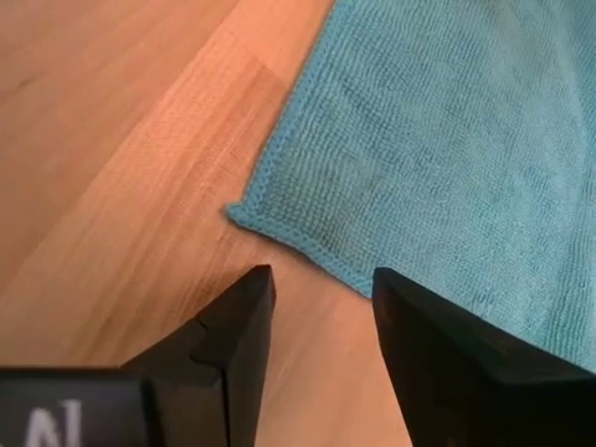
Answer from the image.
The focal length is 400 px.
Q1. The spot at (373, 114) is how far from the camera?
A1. 0.134 meters

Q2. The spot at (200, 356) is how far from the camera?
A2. 0.060 meters

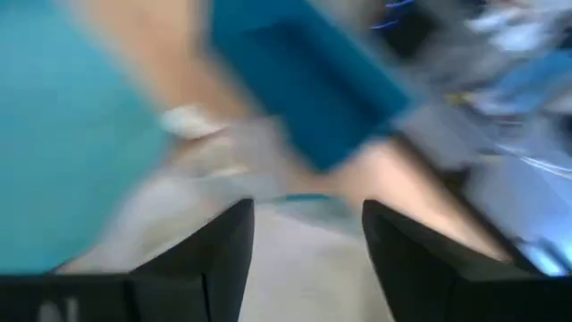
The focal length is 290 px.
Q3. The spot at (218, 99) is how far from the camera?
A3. 0.328 meters

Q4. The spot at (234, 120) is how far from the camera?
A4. 0.321 meters

